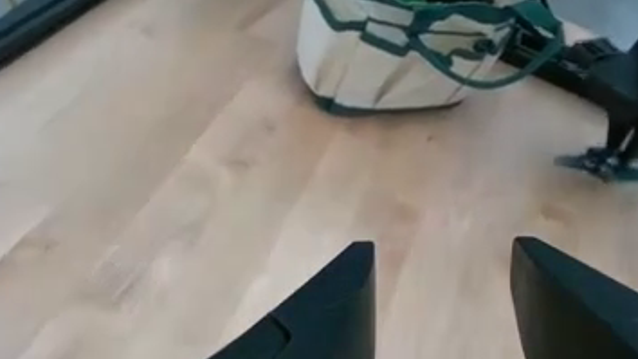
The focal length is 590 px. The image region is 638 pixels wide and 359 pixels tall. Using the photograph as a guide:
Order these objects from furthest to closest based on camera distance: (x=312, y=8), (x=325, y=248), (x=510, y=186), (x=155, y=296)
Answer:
1. (x=510, y=186)
2. (x=312, y=8)
3. (x=325, y=248)
4. (x=155, y=296)

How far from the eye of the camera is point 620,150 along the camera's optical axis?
0.559 meters

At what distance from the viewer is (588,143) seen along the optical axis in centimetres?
60.6

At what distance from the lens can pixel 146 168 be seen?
446 mm

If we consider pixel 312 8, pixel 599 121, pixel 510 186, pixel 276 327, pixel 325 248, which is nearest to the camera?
pixel 276 327

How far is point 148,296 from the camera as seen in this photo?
0.380 m

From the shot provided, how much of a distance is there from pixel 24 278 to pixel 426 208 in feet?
0.956

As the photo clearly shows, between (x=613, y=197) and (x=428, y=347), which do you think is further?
(x=613, y=197)

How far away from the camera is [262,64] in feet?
1.838

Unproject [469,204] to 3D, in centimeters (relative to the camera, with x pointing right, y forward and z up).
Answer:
(13.2, 50.2, -2.2)

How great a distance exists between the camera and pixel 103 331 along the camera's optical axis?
0.359 metres

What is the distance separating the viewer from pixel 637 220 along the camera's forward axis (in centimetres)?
54.0

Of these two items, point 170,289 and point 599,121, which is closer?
point 170,289

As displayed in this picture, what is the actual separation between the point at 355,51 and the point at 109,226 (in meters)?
0.227

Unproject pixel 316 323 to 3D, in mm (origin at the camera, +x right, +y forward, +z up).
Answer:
(0, 73, -18)

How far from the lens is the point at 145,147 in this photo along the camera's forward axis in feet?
1.511

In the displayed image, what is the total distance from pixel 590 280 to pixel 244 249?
0.351 meters

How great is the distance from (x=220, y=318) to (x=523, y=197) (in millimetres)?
298

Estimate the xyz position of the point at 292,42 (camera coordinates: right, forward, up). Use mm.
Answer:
(-25, 596, 140)

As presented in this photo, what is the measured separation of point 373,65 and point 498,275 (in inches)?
7.84

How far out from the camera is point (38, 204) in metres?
0.406

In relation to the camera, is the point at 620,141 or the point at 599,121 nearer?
the point at 620,141

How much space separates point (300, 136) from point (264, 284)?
152mm
